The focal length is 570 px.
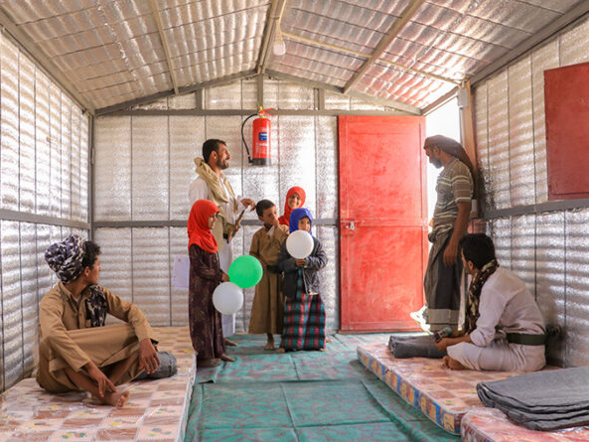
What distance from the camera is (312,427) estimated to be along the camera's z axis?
3.22 m

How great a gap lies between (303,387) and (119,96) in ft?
13.0

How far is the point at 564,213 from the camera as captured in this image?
13.6 ft

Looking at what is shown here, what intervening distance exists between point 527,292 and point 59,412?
9.92 feet

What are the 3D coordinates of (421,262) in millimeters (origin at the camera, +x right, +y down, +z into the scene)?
(1488, 489, 6728)

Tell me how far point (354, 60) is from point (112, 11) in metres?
2.63

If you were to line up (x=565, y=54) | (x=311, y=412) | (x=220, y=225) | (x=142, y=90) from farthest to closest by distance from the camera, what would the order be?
1. (x=142, y=90)
2. (x=220, y=225)
3. (x=565, y=54)
4. (x=311, y=412)

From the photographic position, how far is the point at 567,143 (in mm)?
3721

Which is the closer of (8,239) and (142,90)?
(8,239)

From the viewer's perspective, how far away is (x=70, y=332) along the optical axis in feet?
10.5

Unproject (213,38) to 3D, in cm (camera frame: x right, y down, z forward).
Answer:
(-78, -175, 543)

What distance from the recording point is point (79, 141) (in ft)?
19.6

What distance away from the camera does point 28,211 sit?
426cm

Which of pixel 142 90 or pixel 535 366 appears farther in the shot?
pixel 142 90

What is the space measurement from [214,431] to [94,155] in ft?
14.2

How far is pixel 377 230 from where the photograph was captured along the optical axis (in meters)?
6.71

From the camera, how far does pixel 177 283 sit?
588cm

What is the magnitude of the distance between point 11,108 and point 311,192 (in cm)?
363

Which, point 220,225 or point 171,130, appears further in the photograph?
point 171,130

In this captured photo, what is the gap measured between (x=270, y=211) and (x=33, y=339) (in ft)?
7.79

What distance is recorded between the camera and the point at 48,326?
10.1 feet

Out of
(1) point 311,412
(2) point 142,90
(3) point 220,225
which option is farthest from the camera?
(2) point 142,90

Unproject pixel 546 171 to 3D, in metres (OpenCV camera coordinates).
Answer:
(1.81, -0.36, 4.16)
